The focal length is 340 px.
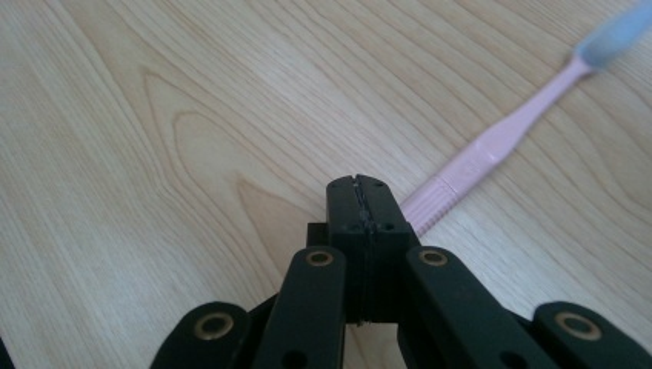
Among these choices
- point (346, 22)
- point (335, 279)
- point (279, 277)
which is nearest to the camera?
point (335, 279)

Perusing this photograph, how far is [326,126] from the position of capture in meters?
0.13

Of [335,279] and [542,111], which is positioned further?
[542,111]

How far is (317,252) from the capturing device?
0.07m

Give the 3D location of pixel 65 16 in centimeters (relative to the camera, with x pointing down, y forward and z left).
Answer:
(-8.2, 16.3, 12.8)

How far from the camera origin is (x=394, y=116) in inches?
5.20

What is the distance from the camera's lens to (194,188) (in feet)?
0.43

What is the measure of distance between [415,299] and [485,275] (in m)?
0.06

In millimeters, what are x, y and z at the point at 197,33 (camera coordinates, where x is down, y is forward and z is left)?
(-69, 152, 59)

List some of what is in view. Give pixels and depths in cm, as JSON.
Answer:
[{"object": "pink toothbrush", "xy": [492, 149], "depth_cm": 12.4}]

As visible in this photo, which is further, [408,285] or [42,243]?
[42,243]

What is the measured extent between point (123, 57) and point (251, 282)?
0.390 feet

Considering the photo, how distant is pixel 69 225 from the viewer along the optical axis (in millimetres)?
131

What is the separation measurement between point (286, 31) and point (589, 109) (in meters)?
0.13

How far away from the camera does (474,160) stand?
12.4 cm

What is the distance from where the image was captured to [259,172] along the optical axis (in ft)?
0.43

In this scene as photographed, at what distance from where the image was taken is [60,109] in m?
0.15

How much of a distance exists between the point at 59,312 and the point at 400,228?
12.8 centimetres
